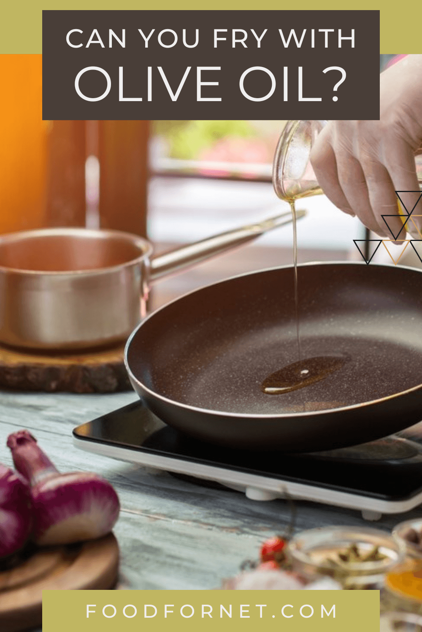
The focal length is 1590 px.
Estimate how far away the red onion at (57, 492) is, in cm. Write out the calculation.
Opposite edges: (26, 430), (59, 544)
True size: about 8.2 cm
Apparent size = sqrt((59 - 26)^2 + (544 - 430)^2) = 119 px
Distance = focal length * true size / apparent size = 1590 * 8.2 / 119 = 109.6 cm
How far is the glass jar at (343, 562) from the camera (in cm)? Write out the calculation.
Opposite edges: (286, 554), (402, 554)
True size: about 7.5 cm
Apparent size = 402 - 286 = 116 px
Distance = focal length * true size / apparent size = 1590 * 7.5 / 116 = 102.8 cm
